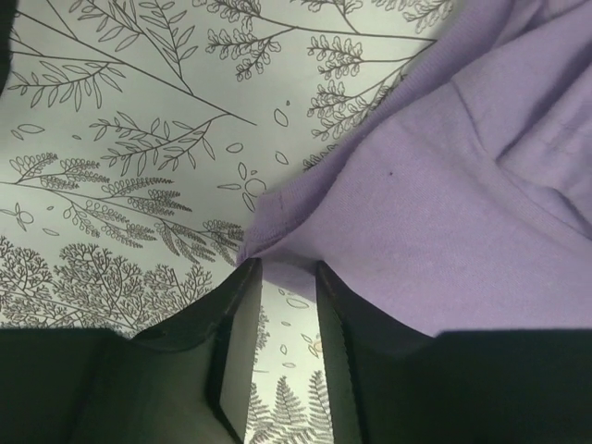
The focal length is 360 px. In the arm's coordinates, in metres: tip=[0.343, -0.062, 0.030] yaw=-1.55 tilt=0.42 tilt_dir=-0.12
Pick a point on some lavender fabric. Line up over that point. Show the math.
Lavender fabric: at (449, 210)
Spot straight below the gripper: (284, 257)
Offset right in the picture ≈ 0.065 m
Offset up in the picture ≈ 0.025 m
Picture right, in the arm's axes = (cos(yaw), sin(yaw)) = (cos(-1.55), sin(-1.55)) = (0.021, -1.000)
Picture up, in the arm's axes = (-sin(yaw), cos(yaw)) = (1.000, 0.021)
Move = offset right × picture right + offset up × picture up = 0.065 × (0.021, -1.000) + 0.025 × (1.000, 0.021) = (0.026, -0.064) m
Target = tip + move = (0.343, -0.062) + (0.026, -0.064) = (0.369, -0.126) m
Length of the move = √(0.026² + (-0.064)²) = 0.069 m
Lined up before moving (within 0.02 m)? 0.069 ≥ 0.02, so no
